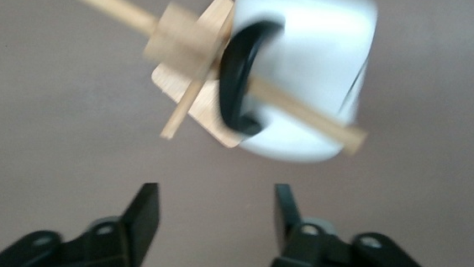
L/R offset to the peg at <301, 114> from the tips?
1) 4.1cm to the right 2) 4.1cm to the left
1)
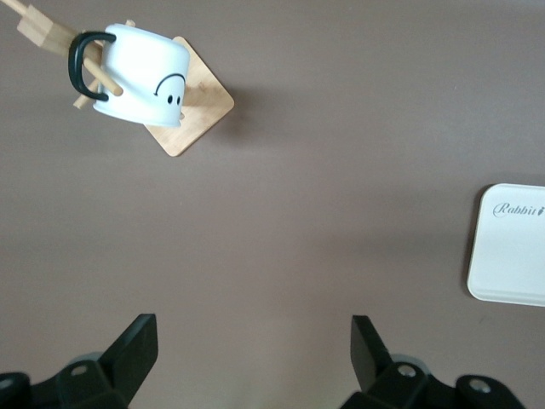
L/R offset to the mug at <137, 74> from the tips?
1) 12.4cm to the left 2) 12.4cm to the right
1)
